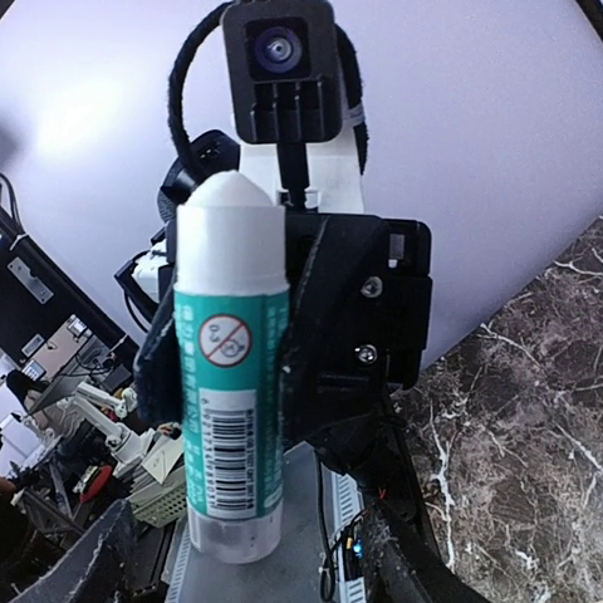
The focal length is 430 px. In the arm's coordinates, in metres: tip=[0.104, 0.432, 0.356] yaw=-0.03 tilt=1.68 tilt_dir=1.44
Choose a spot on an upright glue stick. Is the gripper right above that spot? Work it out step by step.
Upright glue stick: pixel (230, 376)
Where the gripper would land: (248, 520)
Gap right in the image ≈ 0.024 m (as if seen from straight overhead; perspective puts the point's pixel left of the landing spot)
Gap up in the image ≈ -0.003 m
Image right, in the arm's axes = (cos(yaw), sin(yaw)) = (cos(-0.03), sin(-0.03)) = (1.000, -0.030)
Image up, in the arm's axes = (-sin(yaw), cos(yaw)) = (0.030, 1.000)
Move = gap right × image right + gap up × image up = 0.024 × (1.000, -0.030) + (-0.003) × (0.030, 1.000) = (0.024, -0.004) m
Target = tip + move = (0.104, 0.432) + (0.024, -0.004) = (0.128, 0.428) m
Distance to move = √(0.024² + (-0.004)²) = 0.024 m
Lined up (within 0.02 m)? 0.024 ≥ 0.02, so no
